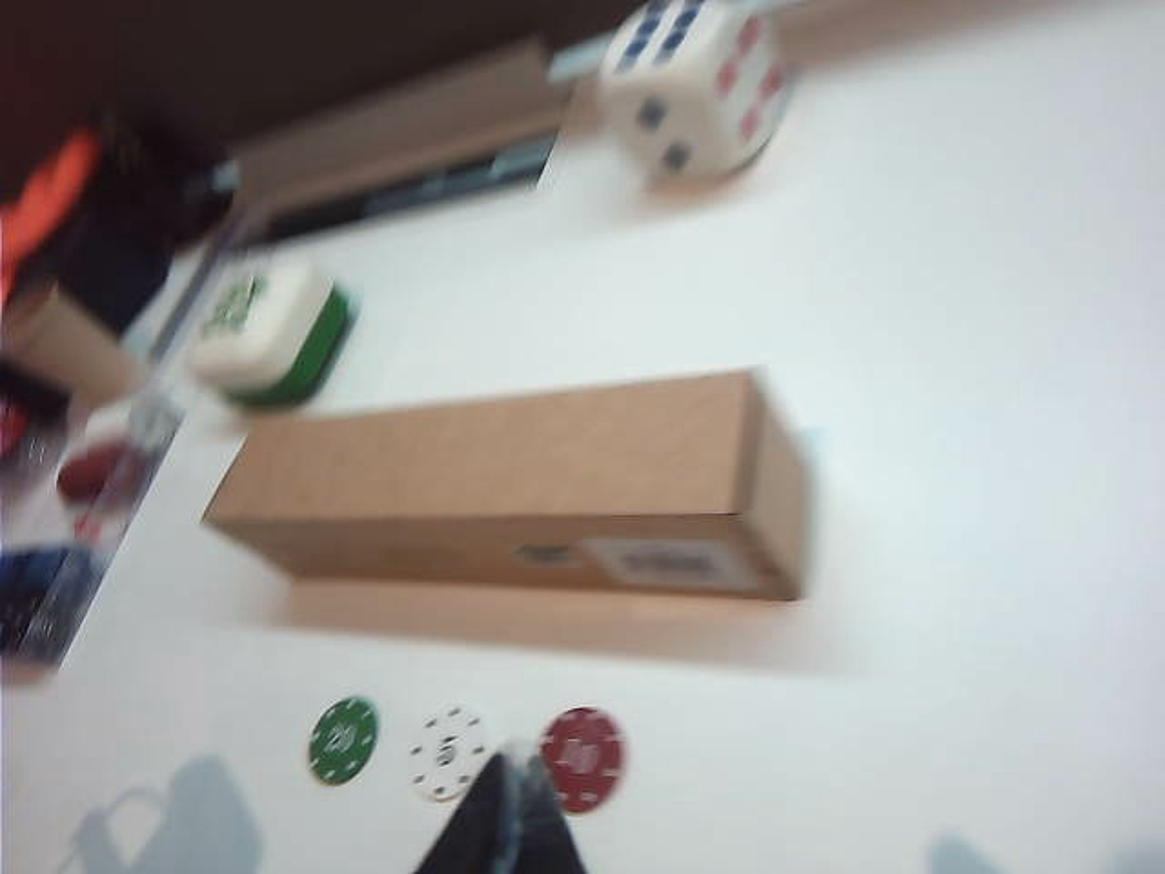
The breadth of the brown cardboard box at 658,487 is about 86 millimetres.
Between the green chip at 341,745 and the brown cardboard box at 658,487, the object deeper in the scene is the green chip.
